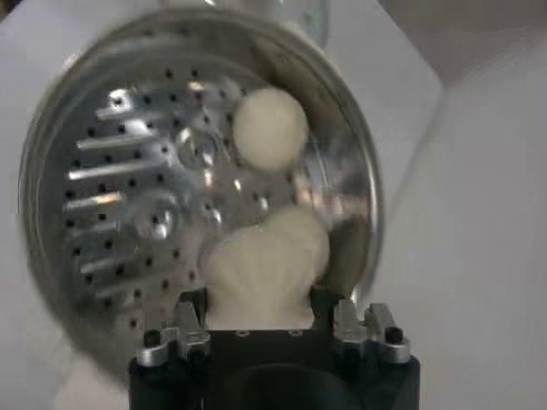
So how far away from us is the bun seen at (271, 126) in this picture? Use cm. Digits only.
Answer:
32
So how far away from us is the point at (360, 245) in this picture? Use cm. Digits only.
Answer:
36
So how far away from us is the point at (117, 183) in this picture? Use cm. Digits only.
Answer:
30
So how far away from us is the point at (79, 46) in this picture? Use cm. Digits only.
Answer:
43
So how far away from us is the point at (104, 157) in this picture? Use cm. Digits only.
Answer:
29
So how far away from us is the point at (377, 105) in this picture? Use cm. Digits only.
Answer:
67
